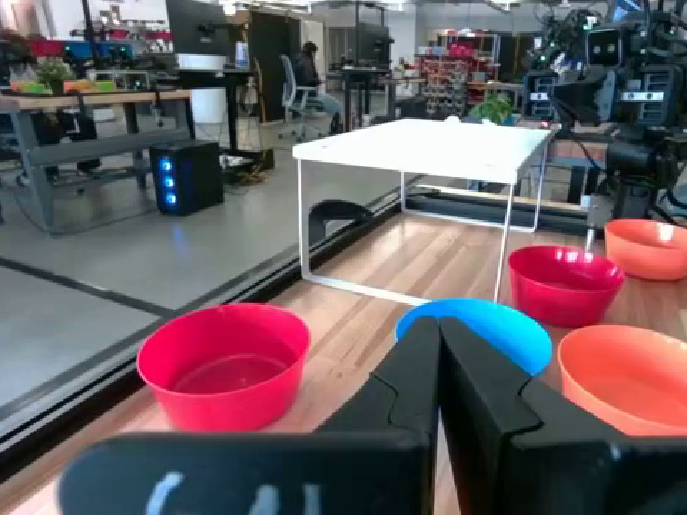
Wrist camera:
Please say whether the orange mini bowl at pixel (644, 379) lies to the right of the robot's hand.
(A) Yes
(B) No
A
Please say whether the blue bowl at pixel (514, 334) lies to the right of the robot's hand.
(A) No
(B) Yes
B
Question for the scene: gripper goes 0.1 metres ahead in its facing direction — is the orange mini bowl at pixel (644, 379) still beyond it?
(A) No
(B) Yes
B
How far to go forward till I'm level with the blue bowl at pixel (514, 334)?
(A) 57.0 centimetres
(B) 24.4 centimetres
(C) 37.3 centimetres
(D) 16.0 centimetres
B
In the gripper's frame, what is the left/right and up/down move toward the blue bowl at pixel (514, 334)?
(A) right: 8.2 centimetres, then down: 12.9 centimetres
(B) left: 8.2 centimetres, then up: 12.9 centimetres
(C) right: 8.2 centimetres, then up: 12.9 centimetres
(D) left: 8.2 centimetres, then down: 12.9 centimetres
A
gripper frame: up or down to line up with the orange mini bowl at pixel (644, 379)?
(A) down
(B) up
A
